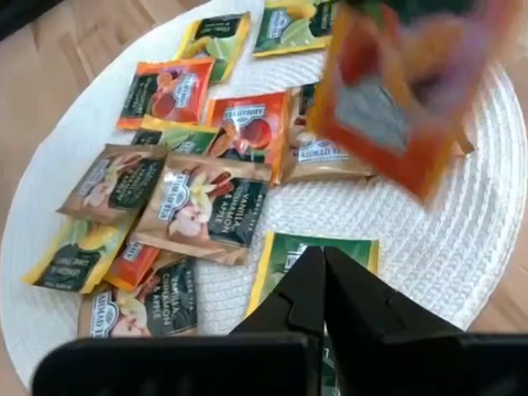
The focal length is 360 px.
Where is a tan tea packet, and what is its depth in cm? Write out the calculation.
Position in the image: (109, 194)
Endpoints: (91, 219), (146, 146)
Size in the image = √((146 - 91)² + (219 - 146)²) = 91 px
True size ≈ 6.5 cm
Distance from the camera = focal length · true size / size in the image = 360 · 6.5 / 91 = 25.7 cm
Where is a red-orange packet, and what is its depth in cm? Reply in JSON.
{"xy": [249, 117], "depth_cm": 25.0}
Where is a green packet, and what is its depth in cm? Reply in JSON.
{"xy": [298, 21], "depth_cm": 29.1}
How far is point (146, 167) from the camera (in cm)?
25.1
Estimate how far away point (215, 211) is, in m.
0.216
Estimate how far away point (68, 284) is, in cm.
21.8
